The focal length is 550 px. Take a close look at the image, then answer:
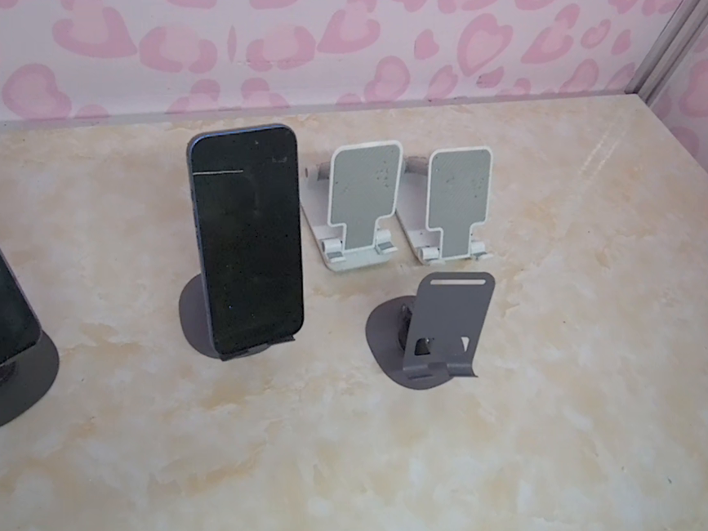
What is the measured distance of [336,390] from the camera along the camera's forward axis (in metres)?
0.43

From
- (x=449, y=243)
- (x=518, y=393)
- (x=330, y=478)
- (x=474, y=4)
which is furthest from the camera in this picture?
(x=474, y=4)

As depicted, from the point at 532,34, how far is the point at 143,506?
0.65 meters

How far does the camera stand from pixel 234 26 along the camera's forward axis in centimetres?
55.6

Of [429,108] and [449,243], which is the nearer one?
[449,243]

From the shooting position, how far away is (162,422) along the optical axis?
0.38m

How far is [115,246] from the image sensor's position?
46.1cm

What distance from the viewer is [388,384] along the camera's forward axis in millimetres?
438

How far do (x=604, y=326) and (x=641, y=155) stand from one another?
0.949ft

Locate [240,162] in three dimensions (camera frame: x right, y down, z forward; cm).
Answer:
(-7.1, -5.9, 34.2)

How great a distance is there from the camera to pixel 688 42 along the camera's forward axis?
2.491 feet

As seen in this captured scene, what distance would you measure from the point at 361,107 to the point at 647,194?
13.90 inches

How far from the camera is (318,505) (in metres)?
0.37

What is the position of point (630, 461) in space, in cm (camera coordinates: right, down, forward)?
(22.2, 14.8, 44.2)

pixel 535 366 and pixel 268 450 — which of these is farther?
pixel 535 366

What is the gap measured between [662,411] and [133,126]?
0.55 meters

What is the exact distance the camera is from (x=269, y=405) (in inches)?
16.02

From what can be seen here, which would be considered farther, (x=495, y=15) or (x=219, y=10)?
(x=495, y=15)

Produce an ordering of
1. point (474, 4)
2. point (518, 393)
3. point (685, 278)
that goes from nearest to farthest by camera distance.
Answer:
point (518, 393) → point (685, 278) → point (474, 4)

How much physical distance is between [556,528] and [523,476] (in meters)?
0.04

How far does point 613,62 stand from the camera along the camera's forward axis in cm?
77.9

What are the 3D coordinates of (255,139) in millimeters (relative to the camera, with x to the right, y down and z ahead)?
(-62, -72, 341)

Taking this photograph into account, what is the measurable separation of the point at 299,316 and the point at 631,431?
293 millimetres
